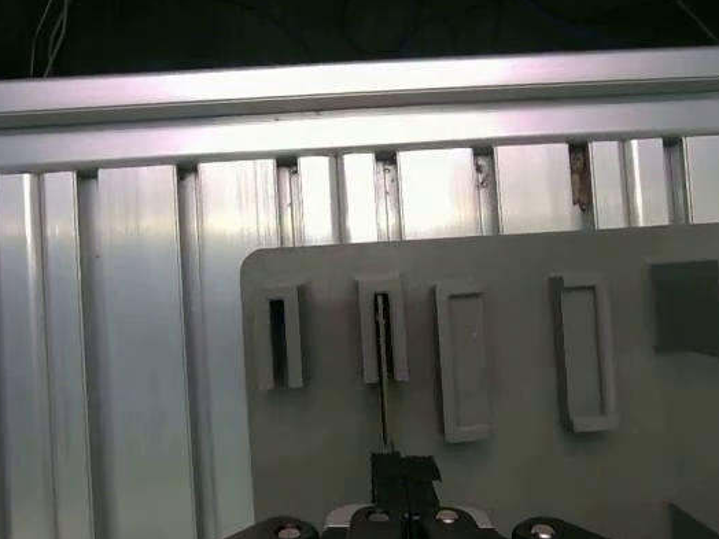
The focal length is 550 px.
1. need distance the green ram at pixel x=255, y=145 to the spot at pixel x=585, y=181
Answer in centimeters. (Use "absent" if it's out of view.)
absent
2. What's the depth to the grey holder plate at pixel x=517, y=479? Answer in centimeters. (Use "absent" if it's out of view.)
20.9
3. Please estimate how far the spot at pixel x=485, y=28 lies from the spot at pixel x=192, y=366. Answer in centimeters.
102.1
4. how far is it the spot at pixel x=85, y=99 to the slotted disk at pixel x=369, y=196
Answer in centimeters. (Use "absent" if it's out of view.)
absent
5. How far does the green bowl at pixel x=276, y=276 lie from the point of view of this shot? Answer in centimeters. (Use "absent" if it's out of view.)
absent
